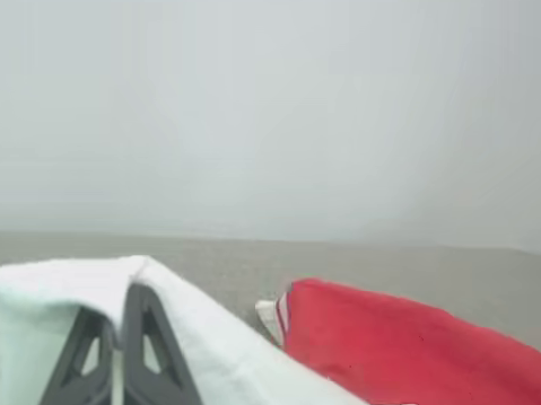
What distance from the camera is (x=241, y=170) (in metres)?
0.66

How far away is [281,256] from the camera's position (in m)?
0.53

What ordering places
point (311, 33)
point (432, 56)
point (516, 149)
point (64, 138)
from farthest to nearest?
point (516, 149), point (432, 56), point (311, 33), point (64, 138)

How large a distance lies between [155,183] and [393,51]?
0.976 ft

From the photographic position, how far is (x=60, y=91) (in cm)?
52.3

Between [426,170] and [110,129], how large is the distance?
0.42 m

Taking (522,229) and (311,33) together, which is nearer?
(311,33)

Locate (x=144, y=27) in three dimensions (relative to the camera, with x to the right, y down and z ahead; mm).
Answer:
(-120, -168, 540)

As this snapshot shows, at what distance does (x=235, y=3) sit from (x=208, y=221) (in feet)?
0.78

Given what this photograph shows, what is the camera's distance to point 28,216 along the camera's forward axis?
21.86 inches

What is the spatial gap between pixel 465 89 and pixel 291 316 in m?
0.50

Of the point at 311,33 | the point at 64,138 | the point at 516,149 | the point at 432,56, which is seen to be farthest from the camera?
the point at 516,149

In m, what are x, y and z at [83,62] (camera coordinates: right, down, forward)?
(-0.177, -0.137, 0.523)

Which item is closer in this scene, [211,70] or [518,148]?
[211,70]

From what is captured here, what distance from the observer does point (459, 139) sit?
79.2 centimetres

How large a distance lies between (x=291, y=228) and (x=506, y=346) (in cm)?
38.2

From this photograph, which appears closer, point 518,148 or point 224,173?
point 224,173

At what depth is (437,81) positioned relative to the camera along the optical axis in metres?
0.73

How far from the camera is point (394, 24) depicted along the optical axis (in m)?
0.67

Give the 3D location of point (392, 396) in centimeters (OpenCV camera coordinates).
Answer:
(6.8, 11.0, 32.6)

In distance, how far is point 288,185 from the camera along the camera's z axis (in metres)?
0.70

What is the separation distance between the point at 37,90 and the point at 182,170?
0.18m

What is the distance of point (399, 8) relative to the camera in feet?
2.19
